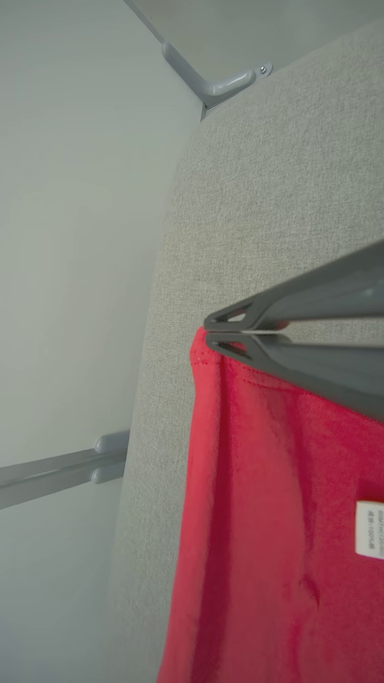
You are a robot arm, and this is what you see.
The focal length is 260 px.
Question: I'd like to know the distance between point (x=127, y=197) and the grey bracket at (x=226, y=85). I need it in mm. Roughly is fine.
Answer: 460

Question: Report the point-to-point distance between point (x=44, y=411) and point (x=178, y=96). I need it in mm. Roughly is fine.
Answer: 798

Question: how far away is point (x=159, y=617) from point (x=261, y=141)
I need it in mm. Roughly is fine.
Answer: 458

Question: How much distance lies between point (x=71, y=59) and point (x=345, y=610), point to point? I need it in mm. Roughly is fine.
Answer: 796

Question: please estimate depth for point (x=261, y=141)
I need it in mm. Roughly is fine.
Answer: 238

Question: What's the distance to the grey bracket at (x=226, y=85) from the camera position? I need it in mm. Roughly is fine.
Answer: 689

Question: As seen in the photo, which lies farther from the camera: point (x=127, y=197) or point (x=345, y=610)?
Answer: point (x=127, y=197)

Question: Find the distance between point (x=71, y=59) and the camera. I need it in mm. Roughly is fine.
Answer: 449

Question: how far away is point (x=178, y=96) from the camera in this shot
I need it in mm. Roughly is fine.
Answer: 640

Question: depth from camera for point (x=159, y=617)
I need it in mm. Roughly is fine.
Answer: 241

